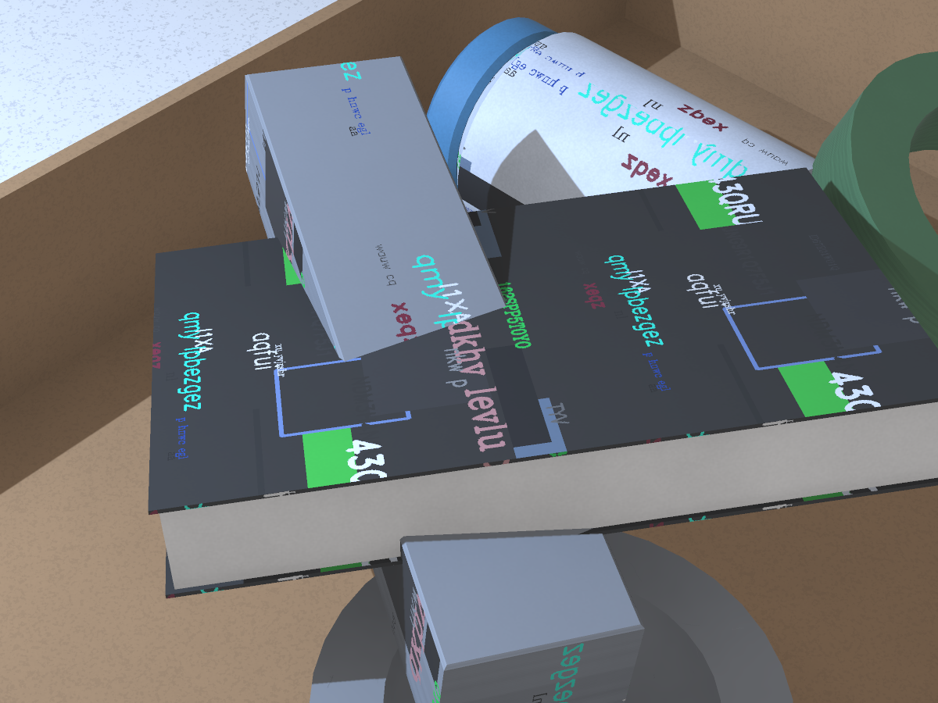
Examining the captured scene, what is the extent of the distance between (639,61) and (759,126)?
0.055m

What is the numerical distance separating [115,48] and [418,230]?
0.257 meters

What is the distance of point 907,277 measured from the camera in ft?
1.569

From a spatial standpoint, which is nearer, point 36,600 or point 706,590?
point 706,590

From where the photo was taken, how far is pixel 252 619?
1.580ft

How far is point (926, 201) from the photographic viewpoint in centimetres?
62.0

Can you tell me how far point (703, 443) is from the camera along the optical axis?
0.393 m

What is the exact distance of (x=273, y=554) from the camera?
392 millimetres

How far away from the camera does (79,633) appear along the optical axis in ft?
1.562

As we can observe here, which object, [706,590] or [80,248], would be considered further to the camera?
[80,248]

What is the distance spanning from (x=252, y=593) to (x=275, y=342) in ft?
0.277

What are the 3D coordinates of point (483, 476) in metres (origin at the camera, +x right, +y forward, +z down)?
(0.003, 0.390, 0.027)

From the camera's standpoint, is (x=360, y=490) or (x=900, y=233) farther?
(x=900, y=233)

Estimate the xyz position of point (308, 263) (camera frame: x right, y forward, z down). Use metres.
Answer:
(-0.040, 0.450, -0.022)

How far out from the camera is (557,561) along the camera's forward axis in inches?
15.49

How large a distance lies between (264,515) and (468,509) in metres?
0.044

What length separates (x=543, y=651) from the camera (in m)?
0.379

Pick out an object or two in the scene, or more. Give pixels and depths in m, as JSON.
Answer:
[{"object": "box", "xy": [395, 283], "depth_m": 0.446}]
